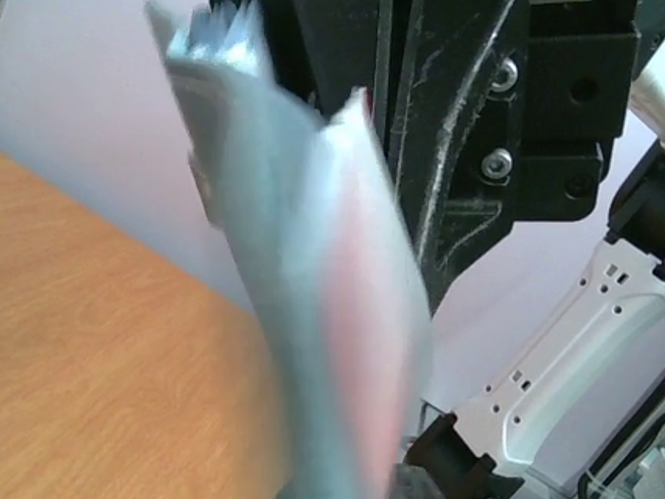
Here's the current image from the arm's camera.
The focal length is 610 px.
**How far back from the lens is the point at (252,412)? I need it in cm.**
It's roughly 61.6 centimeters from the lens.

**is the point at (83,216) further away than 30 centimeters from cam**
Yes

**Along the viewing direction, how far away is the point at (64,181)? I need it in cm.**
Its depth is about 84.5 centimeters.

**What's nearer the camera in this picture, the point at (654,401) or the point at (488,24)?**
That would be the point at (488,24).

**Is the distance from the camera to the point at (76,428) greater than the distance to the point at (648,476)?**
No

